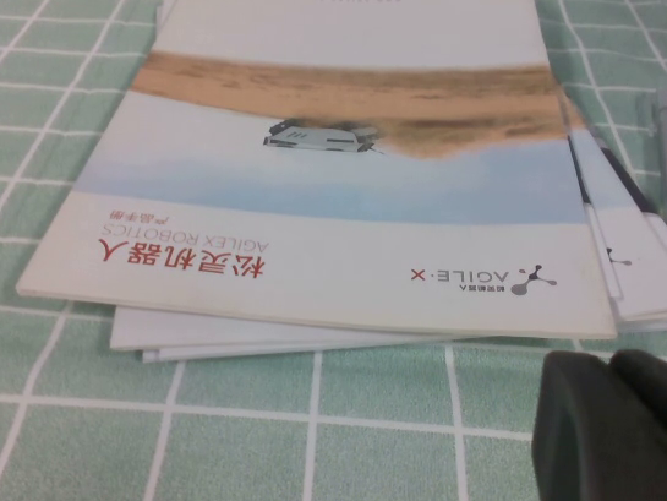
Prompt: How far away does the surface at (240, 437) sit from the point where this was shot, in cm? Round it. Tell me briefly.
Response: 26 cm, roughly.

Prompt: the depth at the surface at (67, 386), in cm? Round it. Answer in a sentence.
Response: That's 27 cm.

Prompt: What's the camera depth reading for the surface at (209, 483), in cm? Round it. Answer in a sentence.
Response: The depth is 24 cm.

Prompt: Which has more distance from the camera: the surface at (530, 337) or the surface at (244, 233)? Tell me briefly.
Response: the surface at (244, 233)

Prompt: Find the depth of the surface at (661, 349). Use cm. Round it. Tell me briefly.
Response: 28 cm.

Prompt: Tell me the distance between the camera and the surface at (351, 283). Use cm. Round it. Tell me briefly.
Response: Maybe 30 cm.

